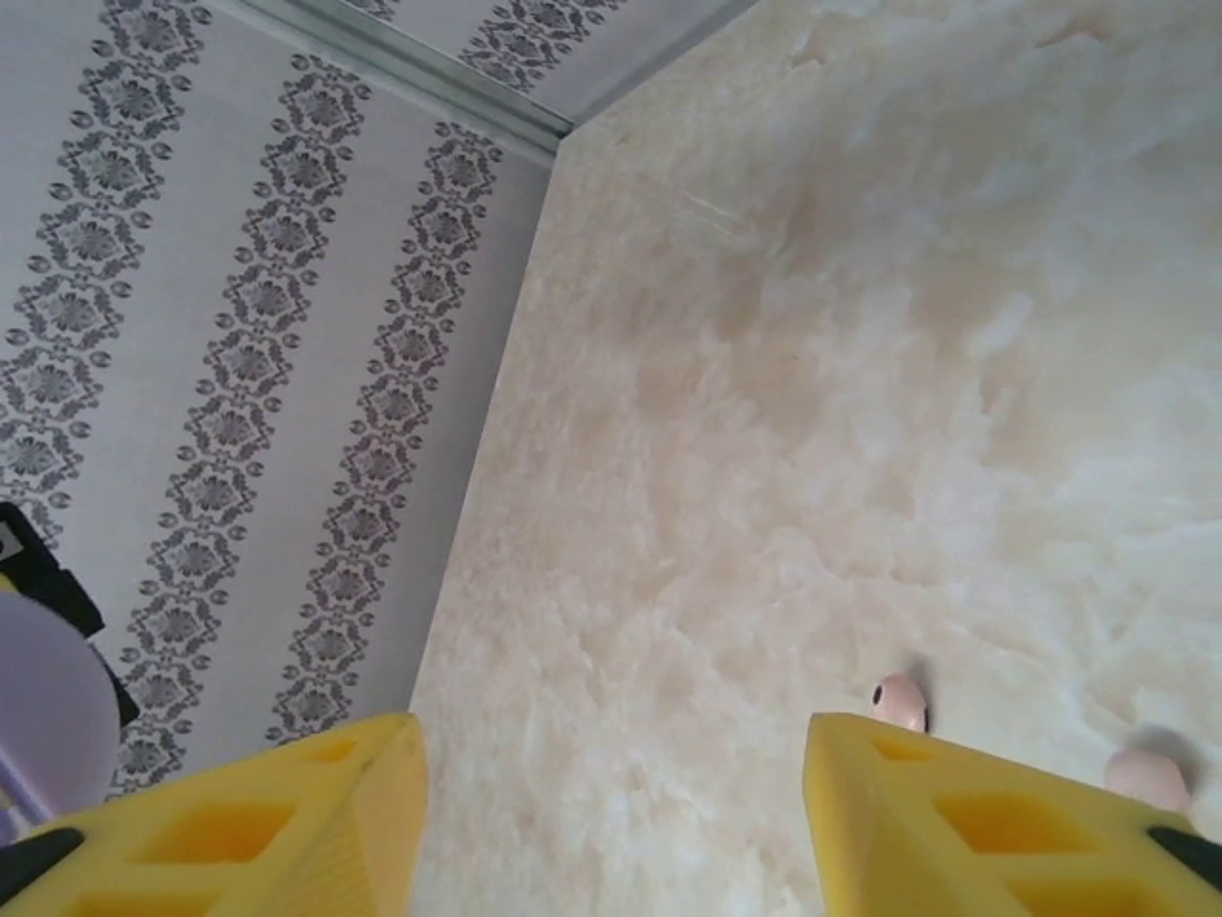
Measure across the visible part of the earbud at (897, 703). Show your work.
Actual span ~ 1.7 cm
Edge pixels: (873, 703), (927, 703)
Span in pixels = 927 - 873 = 54 px
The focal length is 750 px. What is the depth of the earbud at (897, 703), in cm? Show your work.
Depth = focal length * actual span / span in pixels = 750 * 1.7 / 54 = 23.6 cm
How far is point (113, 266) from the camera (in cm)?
60.9
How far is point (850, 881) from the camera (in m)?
0.078
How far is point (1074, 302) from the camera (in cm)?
23.2
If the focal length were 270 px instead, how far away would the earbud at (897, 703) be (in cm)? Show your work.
Depth = focal length * actual span / span in pixels = 270 * 1.7 / 54 = 8.5 cm
